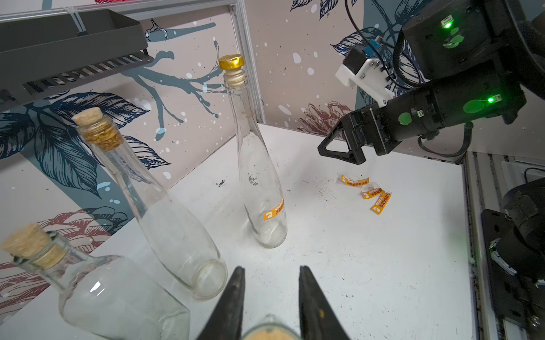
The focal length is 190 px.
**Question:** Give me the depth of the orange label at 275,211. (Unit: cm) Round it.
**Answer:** 34

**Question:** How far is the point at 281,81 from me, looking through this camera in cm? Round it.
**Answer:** 73

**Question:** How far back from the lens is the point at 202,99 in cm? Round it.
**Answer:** 66

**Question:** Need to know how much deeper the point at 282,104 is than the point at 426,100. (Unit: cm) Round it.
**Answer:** 57

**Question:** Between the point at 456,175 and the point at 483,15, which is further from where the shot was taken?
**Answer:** point at 456,175

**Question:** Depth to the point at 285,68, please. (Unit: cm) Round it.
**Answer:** 69

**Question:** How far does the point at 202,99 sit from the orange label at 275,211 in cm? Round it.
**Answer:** 50

